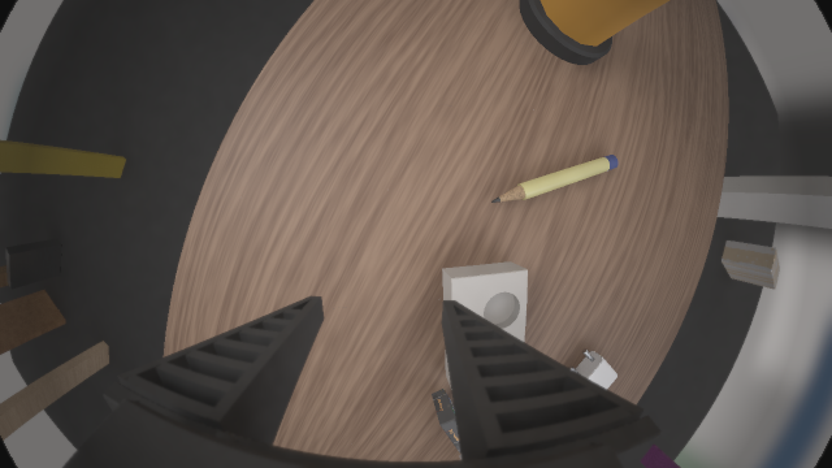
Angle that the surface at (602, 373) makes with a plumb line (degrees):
88 degrees
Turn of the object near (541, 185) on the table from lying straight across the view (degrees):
18 degrees
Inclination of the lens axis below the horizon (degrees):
82 degrees
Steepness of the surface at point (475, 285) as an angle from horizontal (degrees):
0 degrees
